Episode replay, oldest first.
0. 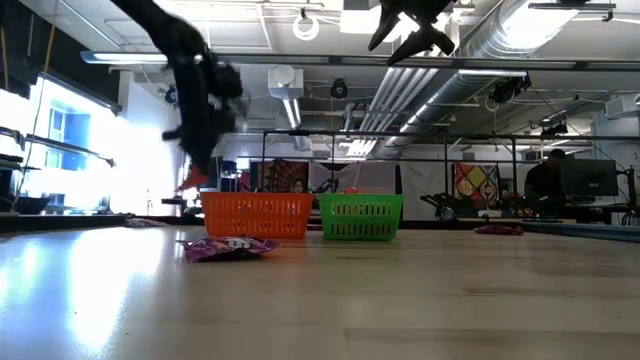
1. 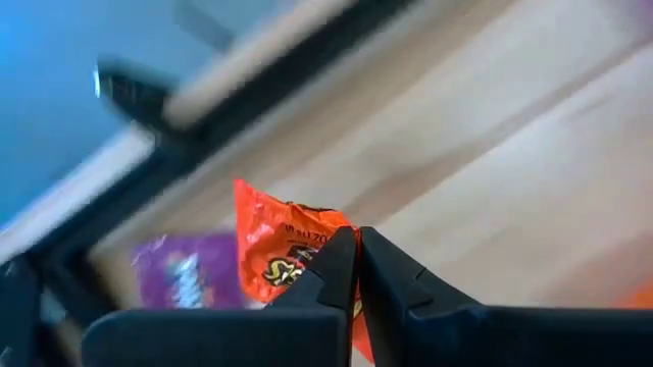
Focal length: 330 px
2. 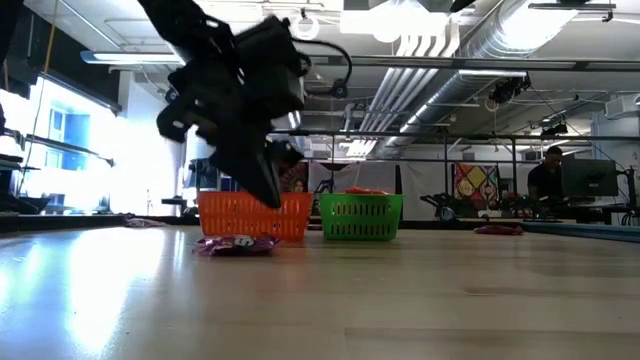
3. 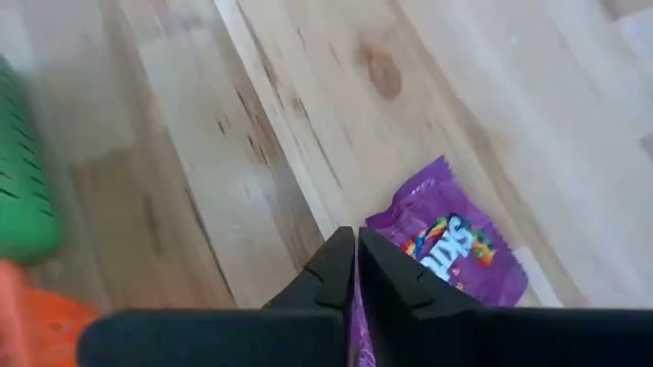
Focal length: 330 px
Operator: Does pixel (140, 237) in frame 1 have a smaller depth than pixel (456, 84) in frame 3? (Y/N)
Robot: N
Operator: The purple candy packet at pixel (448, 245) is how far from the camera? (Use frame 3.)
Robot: 5.6 inches
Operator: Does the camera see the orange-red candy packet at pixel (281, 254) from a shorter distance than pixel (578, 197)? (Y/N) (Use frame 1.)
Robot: Y
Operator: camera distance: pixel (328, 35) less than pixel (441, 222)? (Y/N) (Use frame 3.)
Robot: N
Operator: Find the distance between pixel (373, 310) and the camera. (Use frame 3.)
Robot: 3.2 inches
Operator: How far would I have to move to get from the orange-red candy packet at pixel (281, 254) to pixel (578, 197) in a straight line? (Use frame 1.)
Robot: 7.3 inches
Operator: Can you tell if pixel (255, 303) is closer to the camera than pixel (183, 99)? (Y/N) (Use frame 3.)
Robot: Y
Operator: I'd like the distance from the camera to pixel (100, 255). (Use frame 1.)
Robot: 8.8 inches
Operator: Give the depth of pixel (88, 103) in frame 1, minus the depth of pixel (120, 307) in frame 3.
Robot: 3.5 inches
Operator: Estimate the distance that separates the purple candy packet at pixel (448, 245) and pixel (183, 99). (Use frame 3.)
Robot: 5.5 inches
